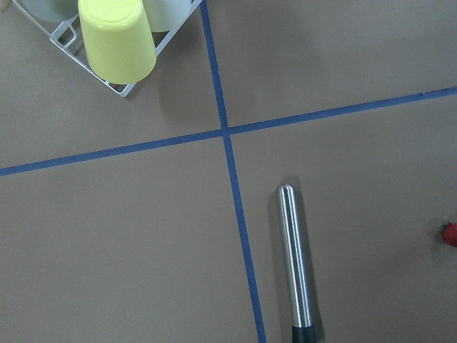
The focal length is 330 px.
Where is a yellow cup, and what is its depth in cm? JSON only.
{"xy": [119, 46], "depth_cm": 31.7}
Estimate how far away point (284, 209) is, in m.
0.416
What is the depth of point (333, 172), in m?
0.433
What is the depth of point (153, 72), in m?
0.453
